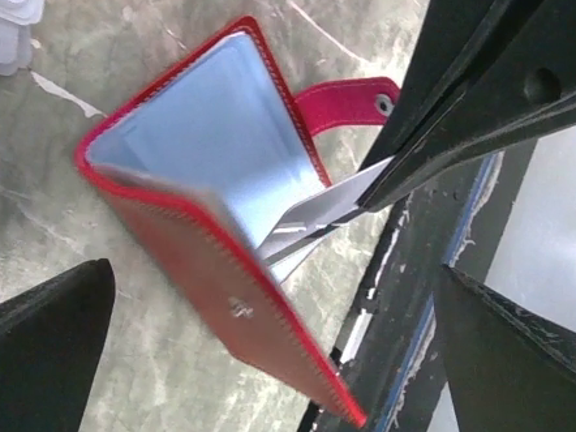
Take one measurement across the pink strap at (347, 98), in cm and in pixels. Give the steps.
Actual size ≈ 2.0 cm
Edge pixels: (344, 79), (351, 124)
Apparent size = √((351 - 344)² + (124 - 79)²) = 46 px
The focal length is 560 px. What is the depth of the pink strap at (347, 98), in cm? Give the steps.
Distance from the camera = focal length × actual size / apparent size = 560 × 2.0 / 46 = 24.3 cm
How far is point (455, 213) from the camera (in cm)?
34.8
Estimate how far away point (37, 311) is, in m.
0.105
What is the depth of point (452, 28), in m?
0.130
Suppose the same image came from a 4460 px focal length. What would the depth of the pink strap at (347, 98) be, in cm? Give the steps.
Distance from the camera = focal length × actual size / apparent size = 4460 × 2.0 / 46 = 193.9 cm
